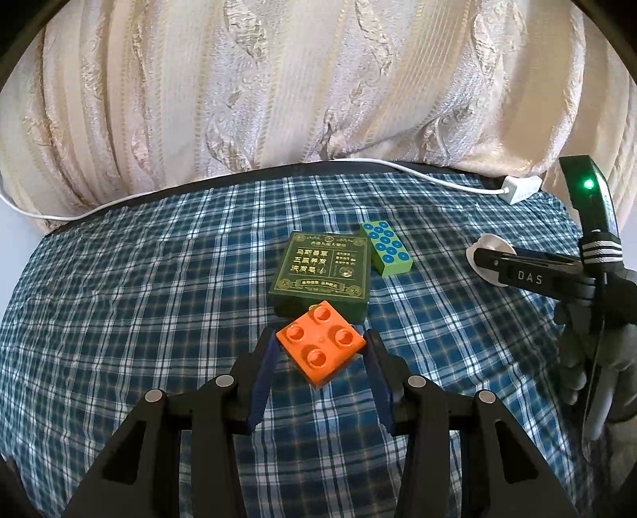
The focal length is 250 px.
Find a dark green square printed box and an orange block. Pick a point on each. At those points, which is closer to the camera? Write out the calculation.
Dark green square printed box: pixel (321, 273), depth ≈ 16.7 cm
Orange block: pixel (321, 348), depth ≈ 10.3 cm
Depths: 10.3 < 16.7
Closer: orange block
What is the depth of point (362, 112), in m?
0.296
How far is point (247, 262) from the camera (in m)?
0.218
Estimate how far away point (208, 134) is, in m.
0.282
